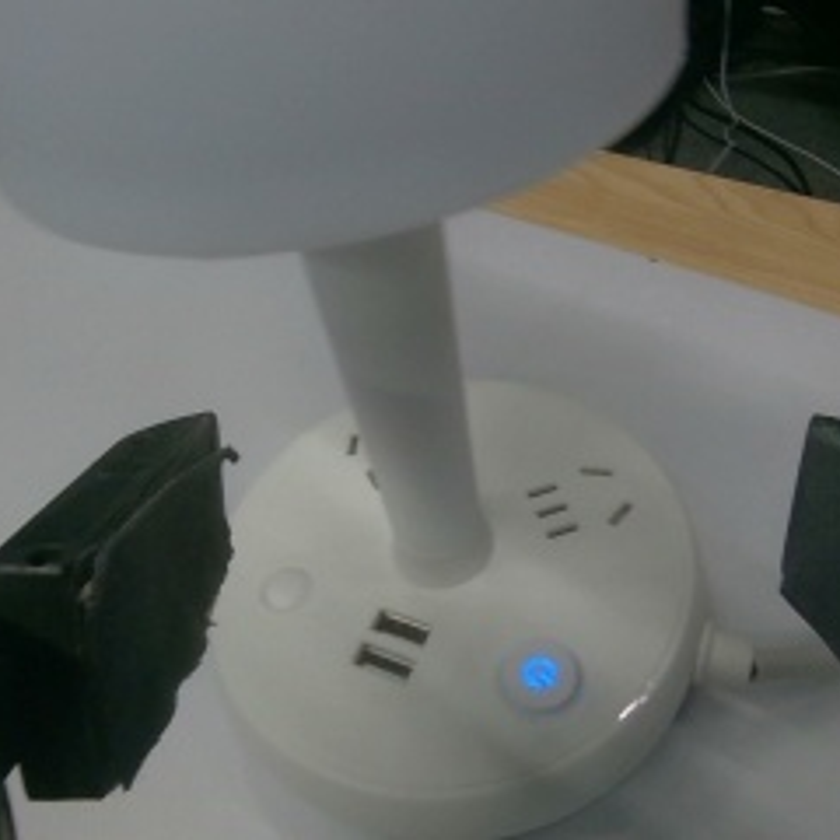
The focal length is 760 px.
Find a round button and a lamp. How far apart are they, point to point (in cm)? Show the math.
Round button: pixel (540, 666), depth ≈ 15.7 cm
Lamp: pixel (460, 614), depth ≈ 16.8 cm
Offset across the image ≈ 1.8 cm
Depth offset = 16.8 − 15.7 = 1.1 cm
Total distance = √(offset across the image² + depth offset²) = √(1.8² + 1.1²) = 2.1 cm
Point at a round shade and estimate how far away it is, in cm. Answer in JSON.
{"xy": [197, 127], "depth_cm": 6.8}
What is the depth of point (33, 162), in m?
0.08
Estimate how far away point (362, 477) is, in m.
0.20
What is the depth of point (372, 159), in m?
0.07
